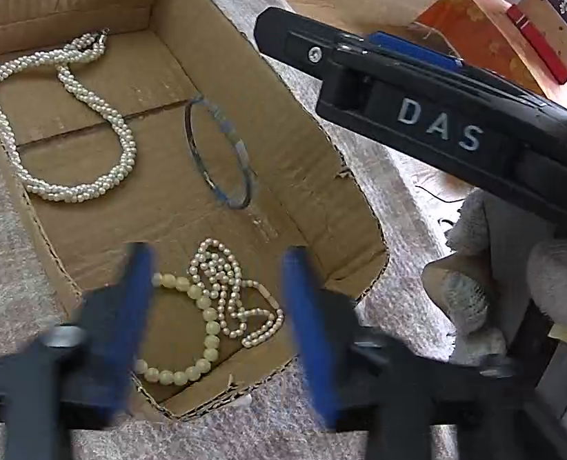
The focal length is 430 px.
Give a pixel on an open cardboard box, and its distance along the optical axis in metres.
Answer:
(250, 72), 0.273 metres

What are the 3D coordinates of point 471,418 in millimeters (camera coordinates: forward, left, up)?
(75, -39, -39)

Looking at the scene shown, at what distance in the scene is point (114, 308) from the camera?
0.292ft

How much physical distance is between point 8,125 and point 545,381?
0.296 metres

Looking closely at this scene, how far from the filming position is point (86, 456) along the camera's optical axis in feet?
0.563

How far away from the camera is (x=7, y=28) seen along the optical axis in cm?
20.8

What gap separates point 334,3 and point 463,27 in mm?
517

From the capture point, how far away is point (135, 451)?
0.612ft

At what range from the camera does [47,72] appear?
0.233 metres

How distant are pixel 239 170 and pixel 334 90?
0.191 m

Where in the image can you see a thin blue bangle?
[230, 132]

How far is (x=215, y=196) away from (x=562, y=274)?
211 mm

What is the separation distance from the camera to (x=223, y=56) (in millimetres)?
279

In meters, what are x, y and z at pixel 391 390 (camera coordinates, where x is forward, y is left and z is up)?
(0.074, -0.021, -0.030)

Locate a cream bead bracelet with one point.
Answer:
[212,327]

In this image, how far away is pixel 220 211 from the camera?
26.6 cm

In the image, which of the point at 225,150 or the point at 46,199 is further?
the point at 225,150

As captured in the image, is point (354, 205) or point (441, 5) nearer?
point (354, 205)

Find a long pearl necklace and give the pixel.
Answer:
[63, 196]

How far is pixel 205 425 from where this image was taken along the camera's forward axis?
0.213 meters

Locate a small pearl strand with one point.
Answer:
[229, 286]

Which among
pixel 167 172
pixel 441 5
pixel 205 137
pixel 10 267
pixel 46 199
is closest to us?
pixel 10 267
